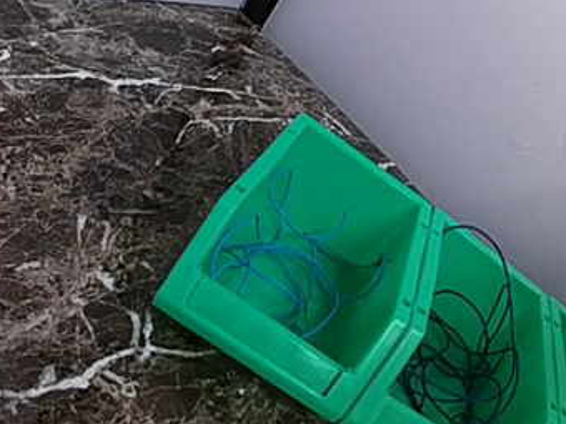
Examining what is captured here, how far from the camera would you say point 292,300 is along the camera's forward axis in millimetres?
384

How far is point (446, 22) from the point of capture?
24.81 inches

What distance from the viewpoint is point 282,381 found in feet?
0.970

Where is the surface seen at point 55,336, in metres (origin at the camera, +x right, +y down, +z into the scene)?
(-0.118, 0.064, 0.276)

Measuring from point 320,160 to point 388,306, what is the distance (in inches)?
5.35

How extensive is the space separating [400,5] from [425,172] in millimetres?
208

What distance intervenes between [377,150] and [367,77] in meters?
0.138

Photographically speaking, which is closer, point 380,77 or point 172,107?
point 172,107

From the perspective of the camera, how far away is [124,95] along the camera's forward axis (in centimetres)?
45.5

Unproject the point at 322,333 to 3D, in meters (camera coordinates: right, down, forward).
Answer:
(0.026, 0.080, 0.372)

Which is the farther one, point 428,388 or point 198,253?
point 428,388

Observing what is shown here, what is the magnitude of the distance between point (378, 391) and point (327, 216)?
0.164m

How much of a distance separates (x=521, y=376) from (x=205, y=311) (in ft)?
0.728

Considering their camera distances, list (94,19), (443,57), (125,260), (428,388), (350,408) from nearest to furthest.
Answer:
(350,408) < (125,260) < (428,388) < (94,19) < (443,57)

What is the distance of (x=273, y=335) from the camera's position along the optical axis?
29.6 cm

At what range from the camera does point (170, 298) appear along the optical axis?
292mm

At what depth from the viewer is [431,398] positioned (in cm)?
38.0

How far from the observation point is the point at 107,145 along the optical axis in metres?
0.401

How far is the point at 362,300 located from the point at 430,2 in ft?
1.391

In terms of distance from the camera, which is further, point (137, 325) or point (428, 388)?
point (428, 388)

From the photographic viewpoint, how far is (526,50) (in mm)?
579

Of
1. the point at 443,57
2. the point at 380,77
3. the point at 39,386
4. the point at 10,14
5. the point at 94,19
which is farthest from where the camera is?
the point at 380,77

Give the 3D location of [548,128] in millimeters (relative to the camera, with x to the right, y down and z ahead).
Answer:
(292, -92, 580)
